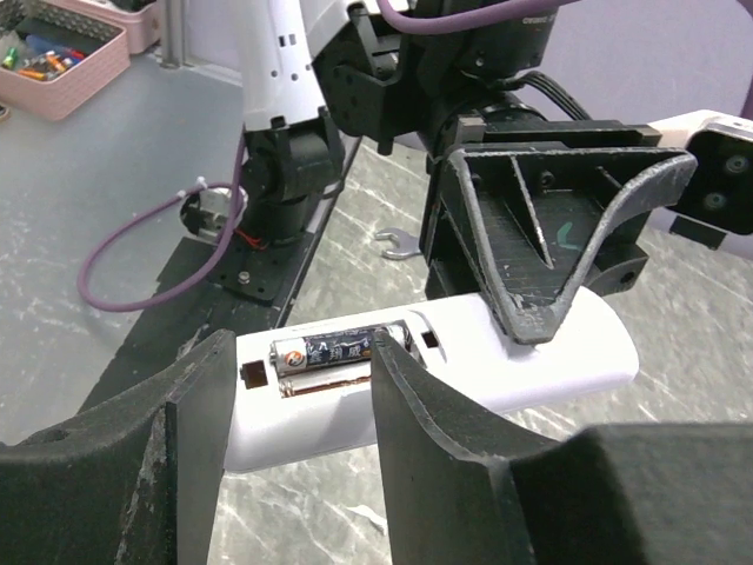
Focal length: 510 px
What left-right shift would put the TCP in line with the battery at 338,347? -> Right by 0.4 inches
